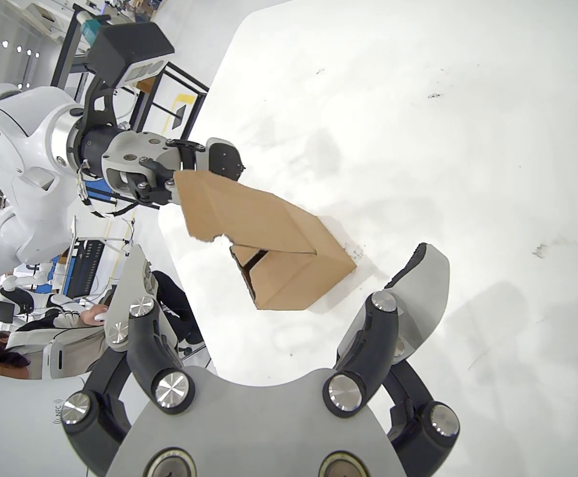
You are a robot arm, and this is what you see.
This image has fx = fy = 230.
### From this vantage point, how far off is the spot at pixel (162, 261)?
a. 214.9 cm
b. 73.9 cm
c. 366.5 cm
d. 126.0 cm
a. 214.9 cm

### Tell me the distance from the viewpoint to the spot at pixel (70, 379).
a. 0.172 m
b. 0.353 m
b. 0.353 m

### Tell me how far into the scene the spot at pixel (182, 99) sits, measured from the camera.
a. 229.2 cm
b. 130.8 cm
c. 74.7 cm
a. 229.2 cm

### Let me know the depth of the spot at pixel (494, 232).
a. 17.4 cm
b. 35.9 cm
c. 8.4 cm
a. 17.4 cm

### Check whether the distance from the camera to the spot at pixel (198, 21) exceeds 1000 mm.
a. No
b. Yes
b. Yes

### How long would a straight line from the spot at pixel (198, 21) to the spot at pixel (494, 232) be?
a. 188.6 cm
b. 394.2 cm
b. 394.2 cm

